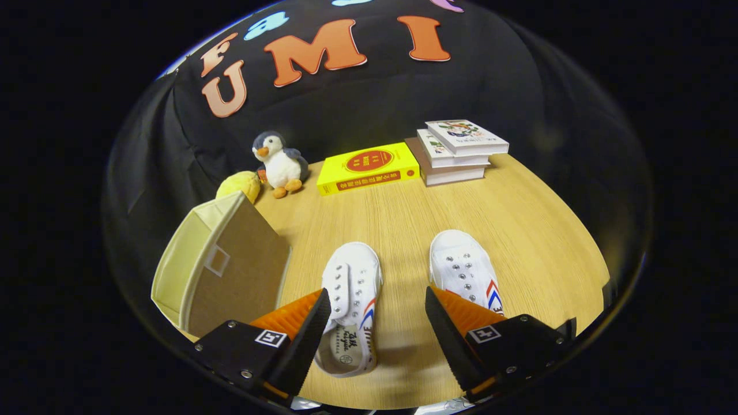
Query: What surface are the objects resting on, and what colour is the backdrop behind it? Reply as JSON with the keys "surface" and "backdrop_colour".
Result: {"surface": "light wood-grain tabletop", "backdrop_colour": "black"}
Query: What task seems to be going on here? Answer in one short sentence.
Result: The gripper seems to be about to pick up or arrange a pair of white shoes.
Query: Using depth, how far is the table at (518,230) from the cream fabric storage box at (222,268)?
Result: about 18.6 inches
Query: how far away is the yellow book at (369,167) from the camera in this shot
Result: about 18.8 inches
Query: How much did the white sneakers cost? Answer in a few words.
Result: Can't tell from the photo.
